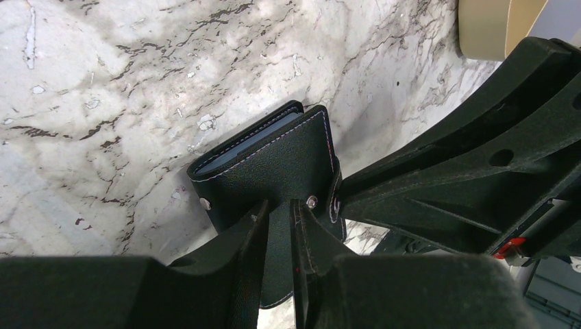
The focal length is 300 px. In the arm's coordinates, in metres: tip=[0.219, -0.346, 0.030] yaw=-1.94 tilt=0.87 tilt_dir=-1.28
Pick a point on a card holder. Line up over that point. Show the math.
Card holder: pixel (274, 164)
Spot straight below the gripper: (272, 202)
Gap right in the image ≈ 0.002 m
Gap up in the image ≈ 0.019 m
Image right, in the arm's axes = (cos(yaw), sin(yaw)) = (cos(-1.94), sin(-1.94)) = (-0.361, -0.933)
Image up, in the arm's axes = (-sin(yaw), cos(yaw)) = (0.933, -0.361)
Move = gap right × image right + gap up × image up = 0.002 × (-0.361, -0.933) + 0.019 × (0.933, -0.361) = (0.017, -0.009) m
New position = tip + move = (0.219, -0.346) + (0.017, -0.009) = (0.236, -0.355) m
Length of the move = √(0.017² + (-0.009)²) = 0.019 m
Lined up to begin with (within 0.02 m)? 0.019 < 0.02, so yes
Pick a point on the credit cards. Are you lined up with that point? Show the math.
Credit cards: pixel (250, 142)
Spot straight below the gripper: (272, 202)
Gap right in the image ≈ -0.006 m
Gap up in the image ≈ 0.031 m
Image right, in the arm's axes = (cos(yaw), sin(yaw)) = (cos(-1.94), sin(-1.94)) = (-0.361, -0.933)
Image up, in the arm's axes = (-sin(yaw), cos(yaw)) = (0.933, -0.361)
Move = gap right × image right + gap up × image up = -0.006 × (-0.361, -0.933) + 0.031 × (0.933, -0.361) = (0.031, -0.006) m
New position = tip + move = (0.219, -0.346) + (0.031, -0.006) = (0.250, -0.352) m
Length of the move = √(0.031² + (-0.006)²) = 0.032 m
Lined up (within 0.02 m)? 0.032 ≥ 0.02, so no
